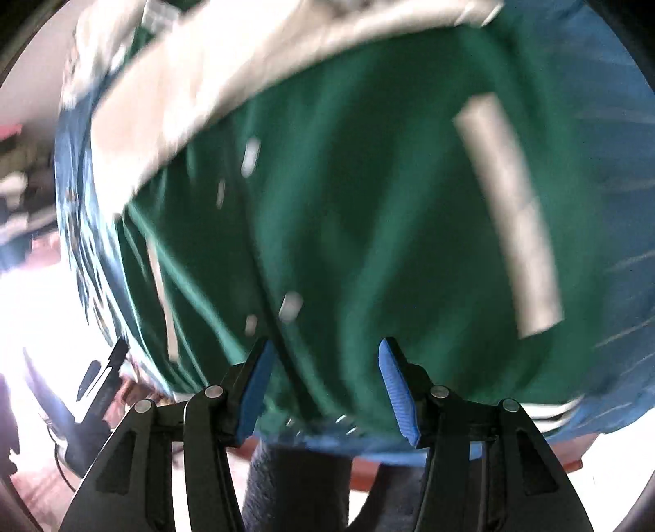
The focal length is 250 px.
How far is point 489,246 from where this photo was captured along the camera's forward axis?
0.12 metres

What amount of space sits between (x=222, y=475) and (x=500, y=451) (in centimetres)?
7.8

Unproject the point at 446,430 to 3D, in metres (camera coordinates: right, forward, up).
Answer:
(0.035, 0.057, -0.045)

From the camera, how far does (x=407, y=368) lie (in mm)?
89

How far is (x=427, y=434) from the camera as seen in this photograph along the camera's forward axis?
0.06 meters

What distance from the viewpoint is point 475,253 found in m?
0.12

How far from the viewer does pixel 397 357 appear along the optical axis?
9.7 cm

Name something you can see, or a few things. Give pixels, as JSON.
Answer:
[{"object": "jacket", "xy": [368, 196]}, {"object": "cream sleeve", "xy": [245, 69]}, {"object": "pocket strip", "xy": [511, 213]}]

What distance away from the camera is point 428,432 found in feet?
0.20

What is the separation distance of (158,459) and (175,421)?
0.054 ft

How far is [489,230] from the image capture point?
0.384ft

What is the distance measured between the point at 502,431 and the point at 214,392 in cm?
9.6

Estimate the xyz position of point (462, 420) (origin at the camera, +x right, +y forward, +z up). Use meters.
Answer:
(0.042, 0.060, -0.045)

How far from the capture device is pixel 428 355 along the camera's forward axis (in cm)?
14.5

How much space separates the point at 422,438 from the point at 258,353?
71 millimetres
